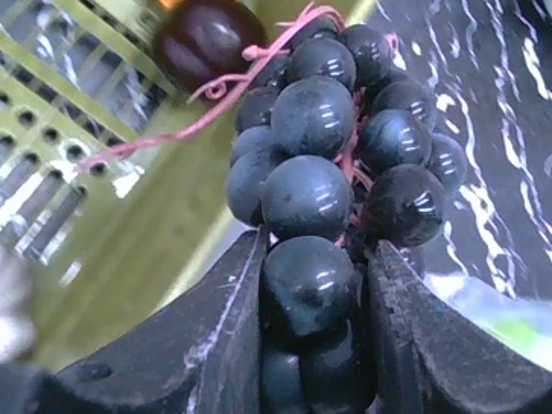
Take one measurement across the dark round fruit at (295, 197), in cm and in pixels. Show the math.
Real size ≈ 1.8 cm
Opposite edges: (262, 197), (350, 197)
Size in the image = 350 - 262 = 88 px
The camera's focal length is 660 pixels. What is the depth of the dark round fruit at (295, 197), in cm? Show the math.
Distance from the camera = focal length * real size / size in the image = 660 * 1.8 / 88 = 13.5 cm
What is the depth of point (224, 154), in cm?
31.4
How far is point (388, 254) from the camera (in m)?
0.124
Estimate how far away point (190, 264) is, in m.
0.258
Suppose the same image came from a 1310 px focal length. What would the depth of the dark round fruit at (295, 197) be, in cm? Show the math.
Distance from the camera = focal length * real size / size in the image = 1310 * 1.8 / 88 = 26.8 cm
